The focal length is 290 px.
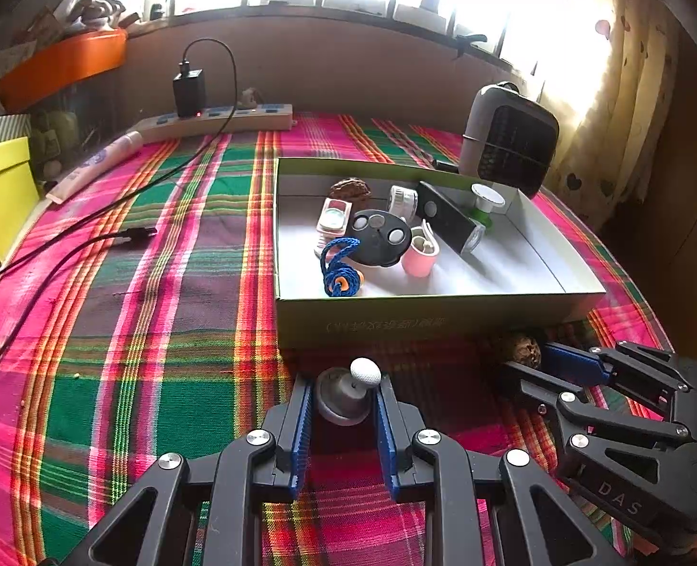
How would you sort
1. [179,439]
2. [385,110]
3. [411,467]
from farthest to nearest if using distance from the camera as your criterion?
1. [385,110]
2. [179,439]
3. [411,467]

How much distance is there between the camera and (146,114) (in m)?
0.395

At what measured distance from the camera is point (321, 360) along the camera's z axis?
0.442 feet

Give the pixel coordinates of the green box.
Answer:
(419, 318)

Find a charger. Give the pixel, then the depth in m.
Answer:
(190, 94), 0.305 m

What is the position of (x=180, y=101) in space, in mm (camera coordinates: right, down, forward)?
(-232, -262, 308)

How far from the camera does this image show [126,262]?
16.0 centimetres

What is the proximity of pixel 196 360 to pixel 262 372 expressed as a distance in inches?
1.33

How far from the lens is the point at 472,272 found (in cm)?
20.2

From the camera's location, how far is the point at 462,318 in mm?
141

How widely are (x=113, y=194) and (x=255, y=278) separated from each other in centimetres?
20.5

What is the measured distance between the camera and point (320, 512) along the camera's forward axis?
3.44 inches

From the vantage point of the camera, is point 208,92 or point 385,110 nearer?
point 208,92

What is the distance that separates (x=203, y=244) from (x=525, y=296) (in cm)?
20.1

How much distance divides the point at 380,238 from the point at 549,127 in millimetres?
272

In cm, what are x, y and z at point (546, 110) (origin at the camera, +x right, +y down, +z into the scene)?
(23.3, -20.9, 24.5)

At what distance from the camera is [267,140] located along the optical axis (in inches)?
12.99

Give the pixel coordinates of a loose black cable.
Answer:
[79, 249]

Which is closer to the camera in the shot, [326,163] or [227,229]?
[227,229]

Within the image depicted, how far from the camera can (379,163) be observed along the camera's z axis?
8.85 inches
